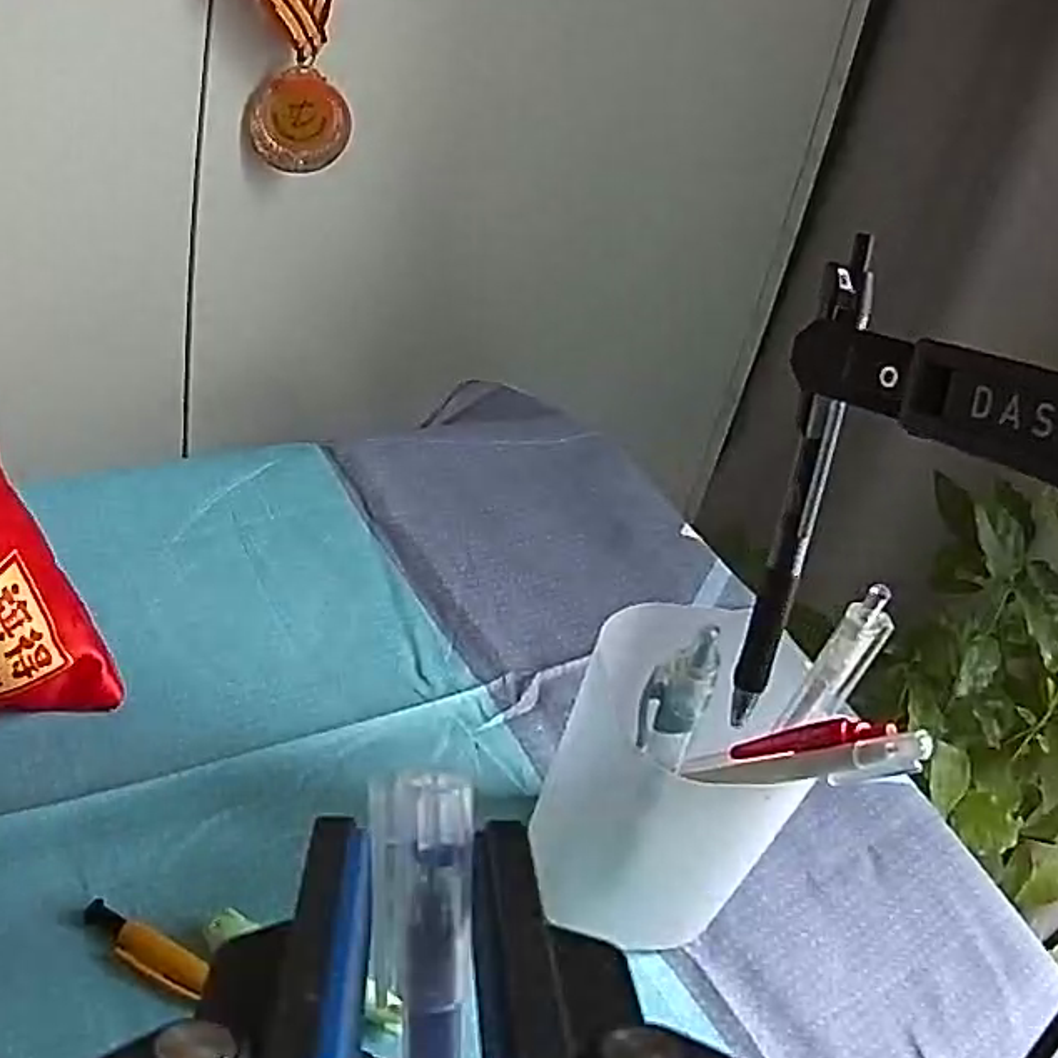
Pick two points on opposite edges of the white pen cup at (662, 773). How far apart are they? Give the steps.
Real size ≈ 6.8 cm
Opposite edges: (563, 736), (784, 820)
Size in pixels = sqrt((784 - 563)^2 + (820 - 736)^2) = 236 px
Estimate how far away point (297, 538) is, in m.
0.442
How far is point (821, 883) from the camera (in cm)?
34.6
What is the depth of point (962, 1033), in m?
0.301
